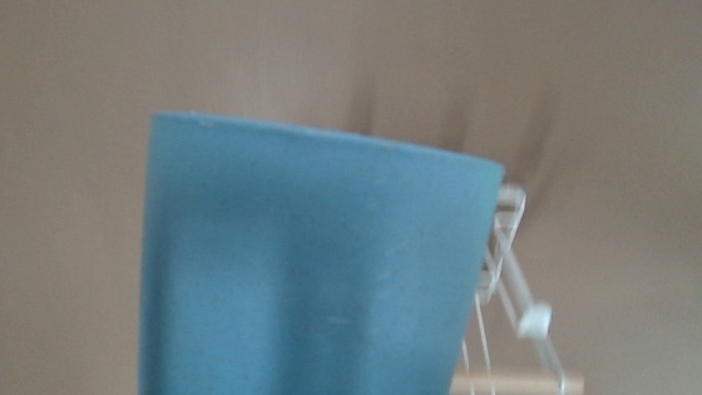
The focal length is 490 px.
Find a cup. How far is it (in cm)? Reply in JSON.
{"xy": [312, 256], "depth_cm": 12.2}
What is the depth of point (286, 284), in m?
0.124
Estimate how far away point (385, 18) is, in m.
0.379
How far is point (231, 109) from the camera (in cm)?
42.1
